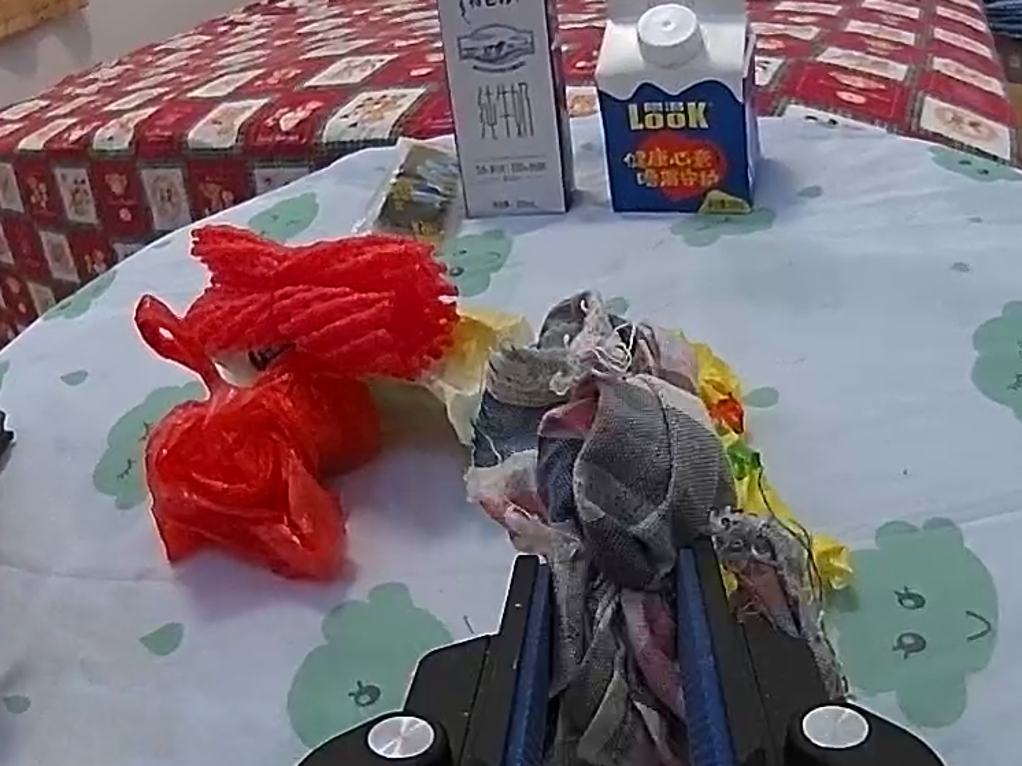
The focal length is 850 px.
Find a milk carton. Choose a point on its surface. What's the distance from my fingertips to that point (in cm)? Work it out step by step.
Where the fingertips would meet: at (609, 597), depth ~ 12.9 cm
Milk carton: at (678, 104), depth ~ 39.2 cm
Forward = object depth - fingertip depth = 39.2 - 12.9 = 26.3 cm
Right of the fingertips ~ 3.5 cm
Down from the fingertips ~ -16.0 cm
Total distance = sqrt(forward**2 + right**2 + down**2) = sqrt(26.3**2 + 3.5**2 + (-16.0)**2) = 31.0 cm
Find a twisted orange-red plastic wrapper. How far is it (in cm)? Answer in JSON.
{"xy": [237, 462], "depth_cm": 21.5}
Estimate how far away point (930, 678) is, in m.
0.176
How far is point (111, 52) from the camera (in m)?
2.261
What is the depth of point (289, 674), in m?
0.198
